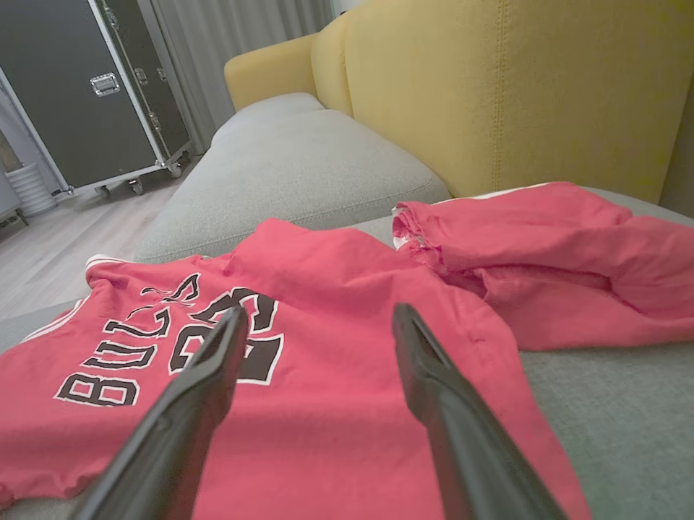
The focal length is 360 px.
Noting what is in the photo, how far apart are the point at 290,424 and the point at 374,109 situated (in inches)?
42.32

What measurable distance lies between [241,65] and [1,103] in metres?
2.05

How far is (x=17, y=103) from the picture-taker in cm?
200.2

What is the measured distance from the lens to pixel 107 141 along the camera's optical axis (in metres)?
2.20

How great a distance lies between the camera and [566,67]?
476 mm

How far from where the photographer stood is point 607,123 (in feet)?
1.69

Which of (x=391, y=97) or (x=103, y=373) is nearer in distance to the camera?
(x=103, y=373)

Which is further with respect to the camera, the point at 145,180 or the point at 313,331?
the point at 145,180

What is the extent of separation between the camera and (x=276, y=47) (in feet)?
8.02

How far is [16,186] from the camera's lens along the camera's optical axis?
243.5 centimetres

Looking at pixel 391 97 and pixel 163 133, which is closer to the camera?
pixel 391 97

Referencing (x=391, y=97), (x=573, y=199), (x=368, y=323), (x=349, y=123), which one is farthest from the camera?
(x=349, y=123)

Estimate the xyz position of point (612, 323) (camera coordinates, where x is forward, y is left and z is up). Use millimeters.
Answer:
(191, -137, -33)

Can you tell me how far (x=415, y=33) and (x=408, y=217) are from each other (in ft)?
1.78

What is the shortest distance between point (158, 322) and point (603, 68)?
0.59m

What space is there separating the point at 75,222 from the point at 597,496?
271.8cm

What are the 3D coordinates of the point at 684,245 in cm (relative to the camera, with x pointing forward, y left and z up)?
(20.1, -18.0, 0.8)

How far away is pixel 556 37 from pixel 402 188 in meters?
0.26

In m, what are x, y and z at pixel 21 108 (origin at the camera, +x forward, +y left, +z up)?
(2.018, 1.975, 0.932)

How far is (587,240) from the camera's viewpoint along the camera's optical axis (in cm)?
20.2

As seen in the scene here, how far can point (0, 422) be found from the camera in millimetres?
172

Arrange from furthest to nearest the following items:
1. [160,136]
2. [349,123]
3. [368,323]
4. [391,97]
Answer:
[160,136]
[349,123]
[391,97]
[368,323]

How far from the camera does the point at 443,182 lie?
0.66 meters
